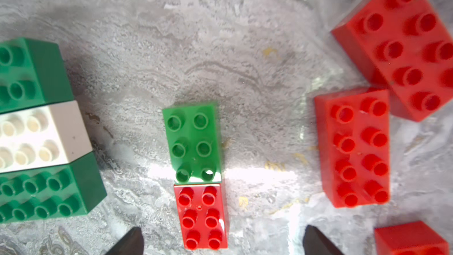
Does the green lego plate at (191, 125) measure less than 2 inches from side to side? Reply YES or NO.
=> YES
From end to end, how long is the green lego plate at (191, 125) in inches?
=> Approximately 1.8 inches
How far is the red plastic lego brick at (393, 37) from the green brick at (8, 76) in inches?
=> Approximately 7.8 inches
